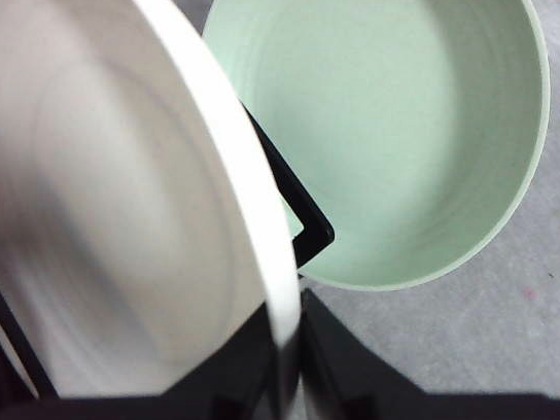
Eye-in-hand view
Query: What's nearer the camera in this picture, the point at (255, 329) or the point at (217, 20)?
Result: the point at (255, 329)
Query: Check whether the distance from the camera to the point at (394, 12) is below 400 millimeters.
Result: yes
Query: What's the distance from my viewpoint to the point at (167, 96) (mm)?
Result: 125 millimeters
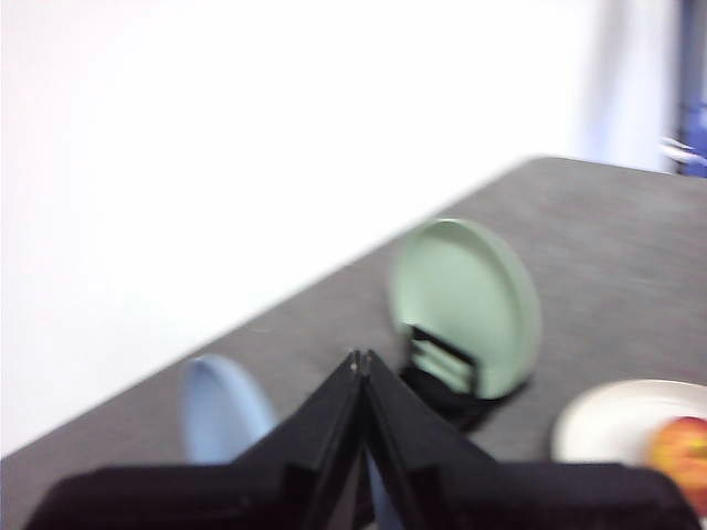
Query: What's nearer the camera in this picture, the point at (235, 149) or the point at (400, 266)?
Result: the point at (400, 266)
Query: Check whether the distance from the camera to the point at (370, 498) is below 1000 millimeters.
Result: yes
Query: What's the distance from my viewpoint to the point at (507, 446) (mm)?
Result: 508 millimeters
